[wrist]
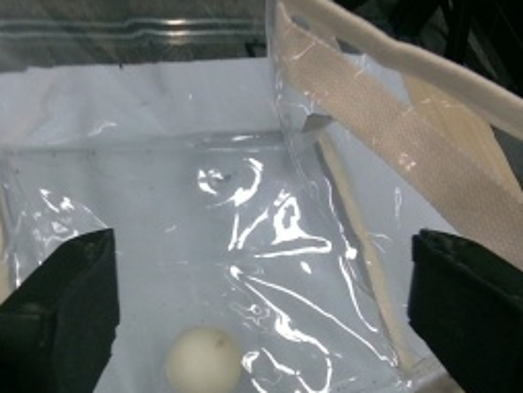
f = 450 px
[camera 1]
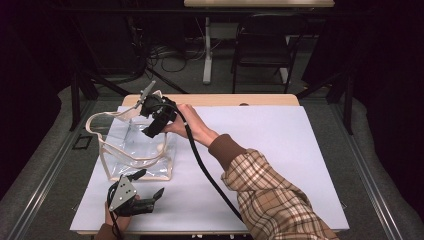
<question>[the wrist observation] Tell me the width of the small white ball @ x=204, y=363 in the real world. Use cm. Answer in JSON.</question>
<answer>{"value_cm": 4.5}</answer>
